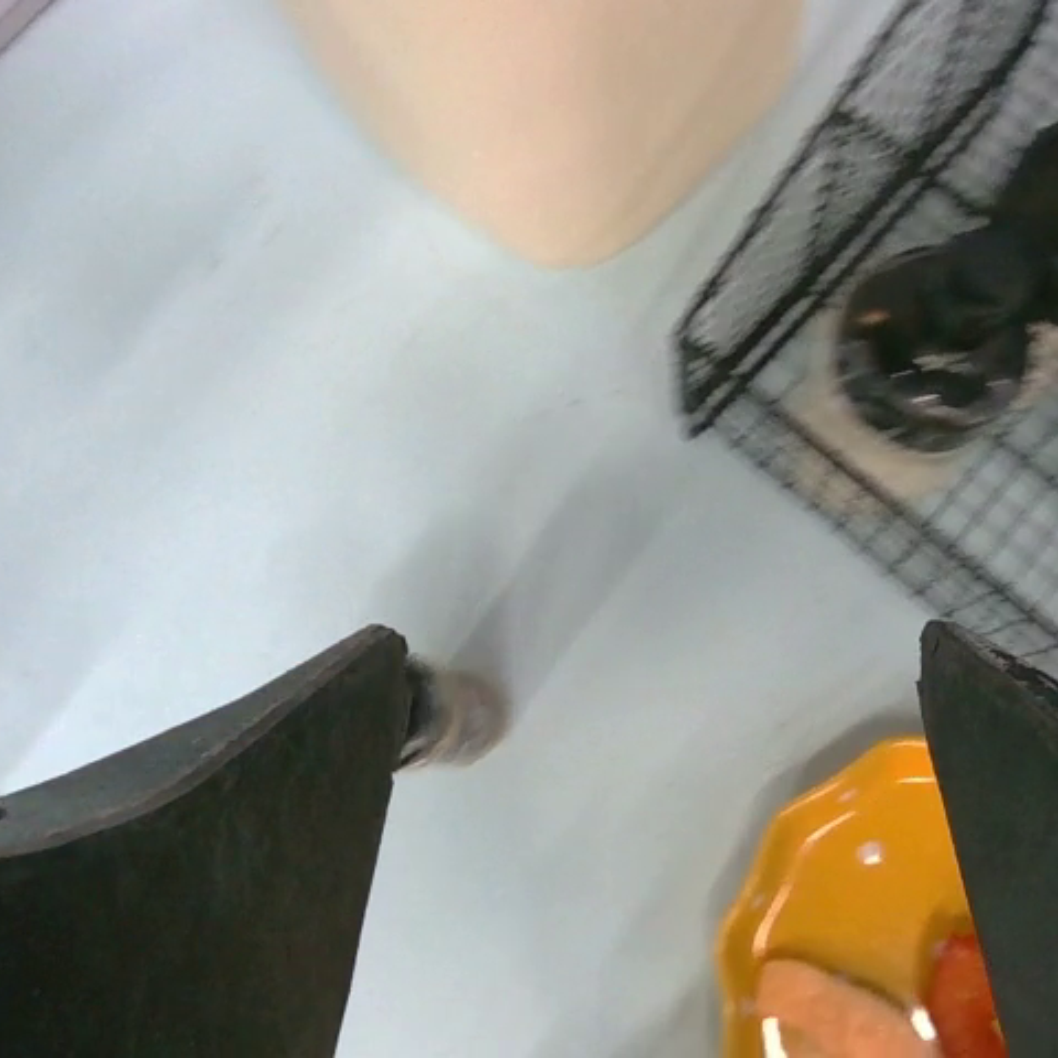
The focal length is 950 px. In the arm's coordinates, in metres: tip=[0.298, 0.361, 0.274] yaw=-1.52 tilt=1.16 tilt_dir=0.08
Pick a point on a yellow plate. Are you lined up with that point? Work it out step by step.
Yellow plate: at (854, 902)
Where the gripper would land if lowered vertically: (702, 738)
Gap right in the image ≈ 0.059 m
Gap up in the image ≈ -0.064 m
Image right, in the arm's axes = (cos(yaw), sin(yaw)) = (cos(-1.52), sin(-1.52)) = (0.051, -0.999)
Image up, in the arm's axes = (-sin(yaw), cos(yaw)) = (0.999, 0.051)
Move = gap right · image right + gap up · image up = 0.059 · (0.051, -0.999) + (-0.064) · (0.999, 0.051) = (-0.061, -0.062) m
Goal = tip + move = (0.298, 0.361) + (-0.061, -0.062) = (0.237, 0.299) m
Length of the move = √((-0.061)² + (-0.062)²) = 0.087 m
Lined up (within 0.02 m)? 0.087 ≥ 0.02, so no
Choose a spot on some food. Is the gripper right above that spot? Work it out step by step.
Food: at (957, 1001)
Where the gripper would land if lowered vertically: (702, 738)
Gap right in the image ≈ 0.094 m
Gap up in the image ≈ -0.098 m
Image right, in the arm's axes = (cos(yaw), sin(yaw)) = (cos(-1.52), sin(-1.52)) = (0.051, -0.999)
Image up, in the arm's axes = (-sin(yaw), cos(yaw)) = (0.999, 0.051)
Move = gap right · image right + gap up · image up = 0.094 · (0.051, -0.999) + (-0.098) · (0.999, 0.051) = (-0.093, -0.099) m
Goal = tip + move = (0.298, 0.361) + (-0.093, -0.099) = (0.205, 0.262) m
Length of the move = √((-0.093)² + (-0.099)²) = 0.136 m
Lined up (within 0.02 m)? 0.136 ≥ 0.02, so no
